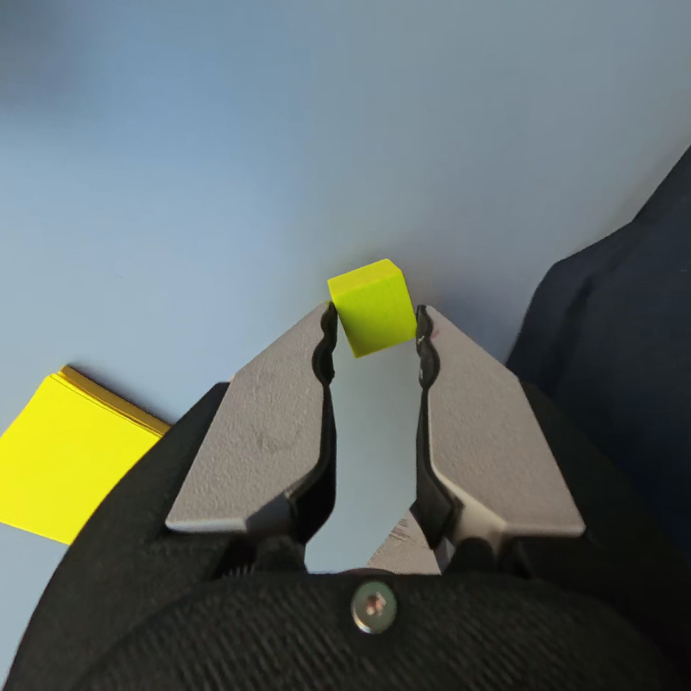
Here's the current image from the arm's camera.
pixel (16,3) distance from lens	140 millimeters.
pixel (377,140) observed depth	161 millimeters.
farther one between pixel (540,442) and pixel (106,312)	Pixel (106,312).
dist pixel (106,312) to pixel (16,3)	110 millimeters.
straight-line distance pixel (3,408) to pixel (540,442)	225 millimeters.
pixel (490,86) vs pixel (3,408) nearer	Pixel (490,86).
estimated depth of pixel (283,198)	166 millimeters.
